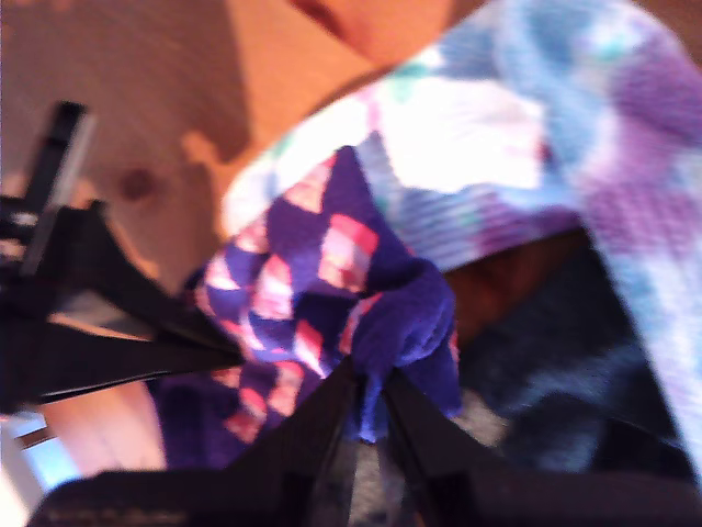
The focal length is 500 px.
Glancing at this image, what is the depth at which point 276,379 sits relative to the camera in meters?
0.195

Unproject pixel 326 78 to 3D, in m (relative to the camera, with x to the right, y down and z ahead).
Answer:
(-0.012, -0.071, 0.191)

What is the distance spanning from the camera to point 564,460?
0.147 meters

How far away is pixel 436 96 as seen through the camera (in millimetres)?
158

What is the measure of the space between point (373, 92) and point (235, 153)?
0.080m

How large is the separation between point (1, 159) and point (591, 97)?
36.1cm

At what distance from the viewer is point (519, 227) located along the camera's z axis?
149 millimetres

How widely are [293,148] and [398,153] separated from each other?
0.137ft

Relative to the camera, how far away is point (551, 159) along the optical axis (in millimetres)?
140

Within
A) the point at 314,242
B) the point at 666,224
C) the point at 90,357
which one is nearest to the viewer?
the point at 666,224

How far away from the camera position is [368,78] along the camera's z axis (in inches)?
7.14

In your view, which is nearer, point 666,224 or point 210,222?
point 666,224

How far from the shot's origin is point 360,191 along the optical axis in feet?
0.481

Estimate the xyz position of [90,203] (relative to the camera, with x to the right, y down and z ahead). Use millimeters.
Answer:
(-93, -21, 176)

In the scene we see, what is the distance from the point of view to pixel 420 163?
0.160m

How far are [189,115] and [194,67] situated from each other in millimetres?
21
